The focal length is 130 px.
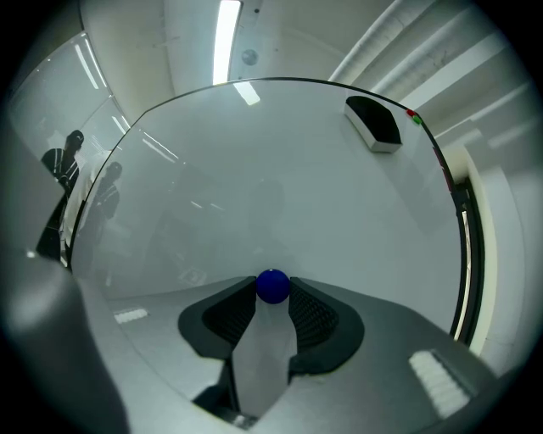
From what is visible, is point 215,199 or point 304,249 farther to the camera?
point 215,199

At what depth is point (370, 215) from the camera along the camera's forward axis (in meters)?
0.119

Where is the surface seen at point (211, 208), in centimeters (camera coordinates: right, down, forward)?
(-7.1, -0.6, 13.8)

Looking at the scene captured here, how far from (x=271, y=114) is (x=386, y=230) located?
24.6 cm

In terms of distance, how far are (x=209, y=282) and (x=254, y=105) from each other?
0.309m

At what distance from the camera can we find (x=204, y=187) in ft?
0.492

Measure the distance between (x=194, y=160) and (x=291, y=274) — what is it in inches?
7.99

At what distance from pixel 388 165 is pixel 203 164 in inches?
10.45

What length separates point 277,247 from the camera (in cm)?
11.8

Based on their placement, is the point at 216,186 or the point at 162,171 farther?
the point at 162,171

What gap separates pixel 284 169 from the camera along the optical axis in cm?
14.8

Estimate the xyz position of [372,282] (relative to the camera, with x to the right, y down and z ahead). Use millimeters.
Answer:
(95, 66, 97)

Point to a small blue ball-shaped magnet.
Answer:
(272, 286)

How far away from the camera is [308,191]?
135 mm

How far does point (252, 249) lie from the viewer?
11.9 cm

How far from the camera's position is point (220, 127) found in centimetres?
19.6

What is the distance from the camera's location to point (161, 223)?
13.9cm

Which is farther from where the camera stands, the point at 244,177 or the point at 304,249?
the point at 244,177
